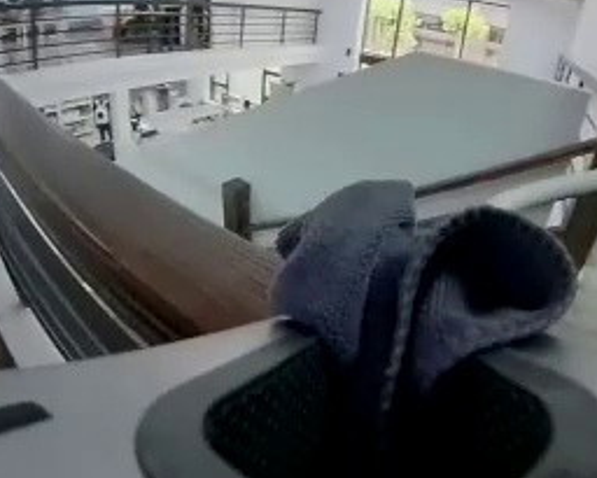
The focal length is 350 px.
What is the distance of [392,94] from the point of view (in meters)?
1.553

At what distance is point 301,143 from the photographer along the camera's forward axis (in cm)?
202.2

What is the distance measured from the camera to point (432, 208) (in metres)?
1.633

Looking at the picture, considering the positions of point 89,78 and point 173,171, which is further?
point 89,78

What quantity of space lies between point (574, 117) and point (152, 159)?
10.618ft

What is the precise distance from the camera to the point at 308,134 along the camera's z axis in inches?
77.34

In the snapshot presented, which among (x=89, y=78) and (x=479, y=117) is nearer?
(x=479, y=117)

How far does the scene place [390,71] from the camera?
1.513 meters

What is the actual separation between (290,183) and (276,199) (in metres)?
0.182

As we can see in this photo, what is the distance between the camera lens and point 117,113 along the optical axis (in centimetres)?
551.8

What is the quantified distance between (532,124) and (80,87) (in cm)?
566.5

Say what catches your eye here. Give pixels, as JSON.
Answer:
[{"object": "handrail", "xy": [99, 234]}, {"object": "cloth", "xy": [411, 266]}]

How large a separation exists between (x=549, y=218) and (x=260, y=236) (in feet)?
5.827

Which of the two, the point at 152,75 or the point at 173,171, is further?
the point at 152,75

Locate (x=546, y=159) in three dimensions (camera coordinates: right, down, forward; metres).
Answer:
(1.009, -0.286, 1.185)

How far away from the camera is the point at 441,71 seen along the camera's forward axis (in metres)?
1.356

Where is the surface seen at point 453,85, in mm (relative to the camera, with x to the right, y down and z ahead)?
(674, -671, 1349)

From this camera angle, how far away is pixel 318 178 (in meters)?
2.046
